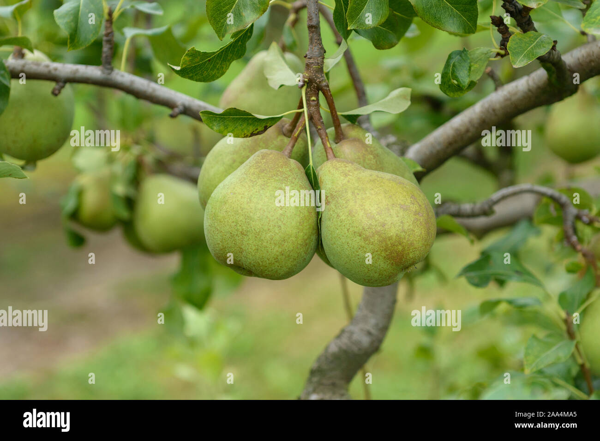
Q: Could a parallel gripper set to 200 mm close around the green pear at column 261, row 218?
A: yes
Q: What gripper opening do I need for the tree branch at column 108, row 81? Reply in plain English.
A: The breadth of the tree branch at column 108, row 81 is about 14 mm.
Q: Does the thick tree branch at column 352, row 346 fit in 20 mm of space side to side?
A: no
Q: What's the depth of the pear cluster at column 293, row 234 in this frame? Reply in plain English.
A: The distance between the camera and the pear cluster at column 293, row 234 comes out to 541 mm.
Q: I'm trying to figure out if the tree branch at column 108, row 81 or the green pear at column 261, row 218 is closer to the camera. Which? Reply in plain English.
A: In the comparison between the tree branch at column 108, row 81 and the green pear at column 261, row 218, the closer to the camera is the green pear.
